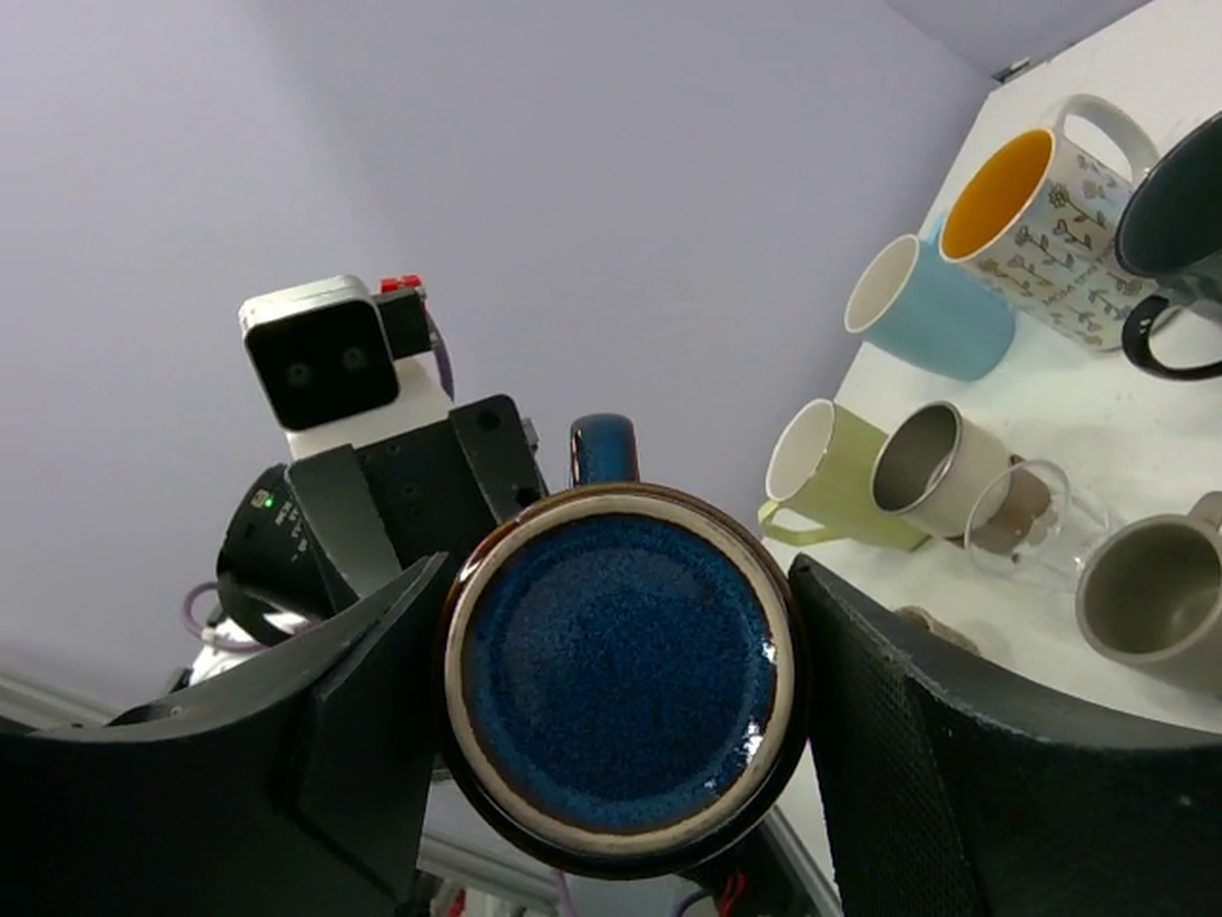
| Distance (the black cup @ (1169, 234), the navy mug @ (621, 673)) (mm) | 394 |
